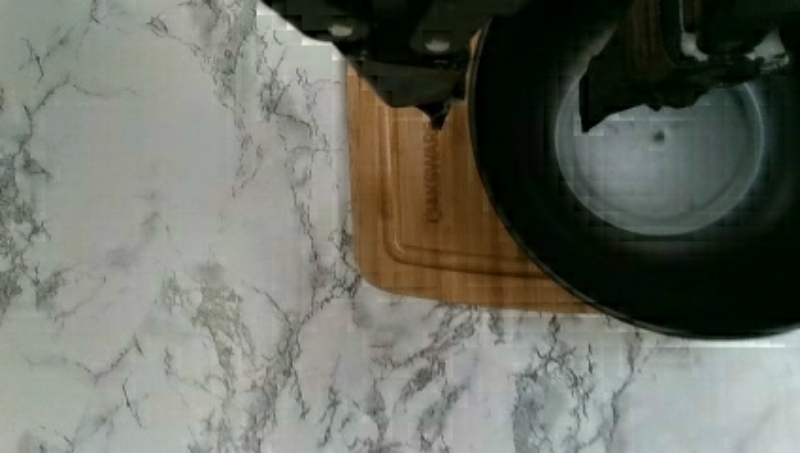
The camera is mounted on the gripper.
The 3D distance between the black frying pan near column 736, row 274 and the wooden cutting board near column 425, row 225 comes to 13 centimetres.
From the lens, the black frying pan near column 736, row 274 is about 24 centimetres away.
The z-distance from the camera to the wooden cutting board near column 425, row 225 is 28 centimetres.
